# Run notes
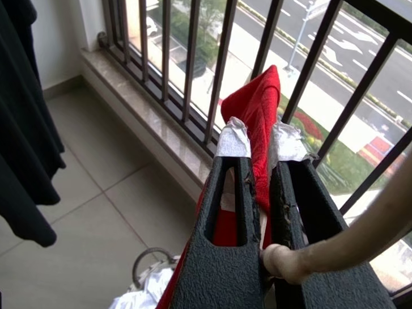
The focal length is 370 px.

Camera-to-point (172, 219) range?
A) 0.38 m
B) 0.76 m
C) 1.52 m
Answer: C
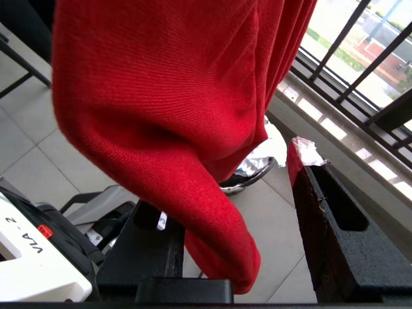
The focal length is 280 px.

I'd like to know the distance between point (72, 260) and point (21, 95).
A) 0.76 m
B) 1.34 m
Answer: B
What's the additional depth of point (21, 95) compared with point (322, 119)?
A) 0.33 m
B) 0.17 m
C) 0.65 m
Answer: A
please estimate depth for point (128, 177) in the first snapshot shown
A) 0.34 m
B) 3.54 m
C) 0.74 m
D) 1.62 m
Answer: D
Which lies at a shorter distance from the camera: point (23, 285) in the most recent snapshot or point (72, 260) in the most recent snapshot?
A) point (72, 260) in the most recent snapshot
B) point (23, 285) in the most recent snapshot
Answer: B
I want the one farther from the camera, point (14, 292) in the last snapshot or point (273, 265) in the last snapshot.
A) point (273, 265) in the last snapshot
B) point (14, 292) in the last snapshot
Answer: A
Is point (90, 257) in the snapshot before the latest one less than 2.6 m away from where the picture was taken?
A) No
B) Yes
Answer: B
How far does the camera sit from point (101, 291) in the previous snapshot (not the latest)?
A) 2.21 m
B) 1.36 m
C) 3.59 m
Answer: B
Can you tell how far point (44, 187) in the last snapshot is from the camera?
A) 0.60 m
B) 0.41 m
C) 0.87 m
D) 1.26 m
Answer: D
